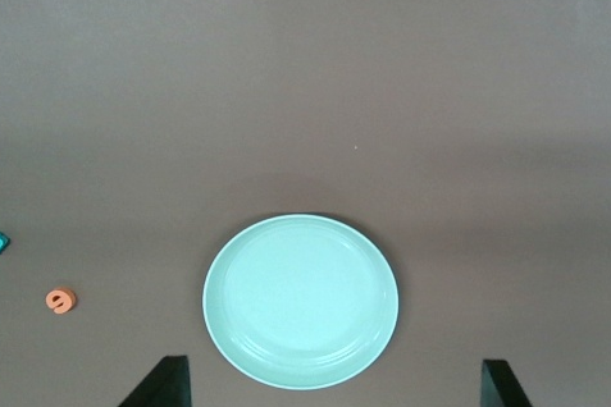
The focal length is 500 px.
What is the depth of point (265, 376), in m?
0.525
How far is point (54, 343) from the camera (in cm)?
53.1
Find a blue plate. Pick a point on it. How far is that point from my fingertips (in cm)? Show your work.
Where the fingertips would meet: pixel (340, 370), depth ≈ 16.4 cm
Blue plate: pixel (300, 297), depth ≈ 52.3 cm
Forward = object depth − fingertip depth = 52.3 − 16.4 = 35.9 cm
Right of the fingertips ≈ -6.6 cm
Down from the fingertips ≈ 5.4 cm
Total distance = √(forward² + right² + down²) = √(35.9² + (-6.6)² + 5.4²) = 36.9 cm
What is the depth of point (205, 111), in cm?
47.1
